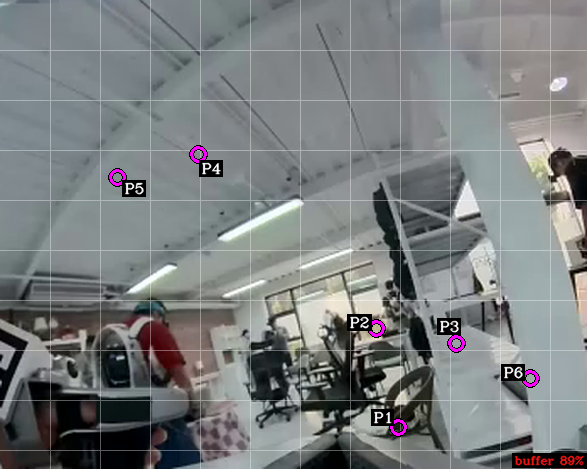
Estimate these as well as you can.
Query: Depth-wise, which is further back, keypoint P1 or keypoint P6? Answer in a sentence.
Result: Of keypoint P1 and keypoint P6, the more remote from the camera is keypoint P1.
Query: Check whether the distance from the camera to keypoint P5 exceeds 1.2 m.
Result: Yes
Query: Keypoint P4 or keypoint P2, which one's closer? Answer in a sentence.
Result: Of keypoint P2 and keypoint P4, the shallower in depth is keypoint P4.
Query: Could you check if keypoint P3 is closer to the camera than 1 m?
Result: No
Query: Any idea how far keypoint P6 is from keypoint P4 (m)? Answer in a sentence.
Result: Measured point to point, keypoint P6 and keypoint P4 are 2.95 m apart.
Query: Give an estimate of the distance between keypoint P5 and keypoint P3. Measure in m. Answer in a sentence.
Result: As the crow flies, keypoint P5 to keypoint P3 is 3.50 m.
